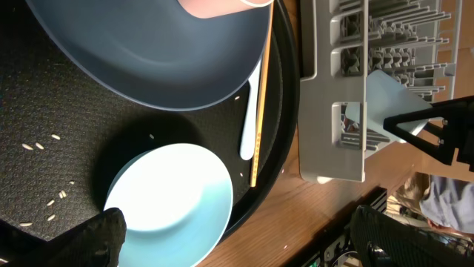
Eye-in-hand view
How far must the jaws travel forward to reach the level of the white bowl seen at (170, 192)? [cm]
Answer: 12.6 centimetres
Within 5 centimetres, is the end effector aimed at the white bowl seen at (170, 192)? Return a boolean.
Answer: False
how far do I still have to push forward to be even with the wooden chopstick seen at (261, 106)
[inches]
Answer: 8.8 inches
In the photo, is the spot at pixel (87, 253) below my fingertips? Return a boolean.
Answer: True
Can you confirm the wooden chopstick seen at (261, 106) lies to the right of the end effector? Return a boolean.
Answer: True
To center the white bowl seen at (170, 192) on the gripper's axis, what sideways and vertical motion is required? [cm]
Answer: Left: 7.0 centimetres; down: 9.2 centimetres
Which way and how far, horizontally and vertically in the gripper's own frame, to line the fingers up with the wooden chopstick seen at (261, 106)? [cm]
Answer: Right: 2.8 centimetres; down: 3.2 centimetres
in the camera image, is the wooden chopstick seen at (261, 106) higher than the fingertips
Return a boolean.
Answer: True
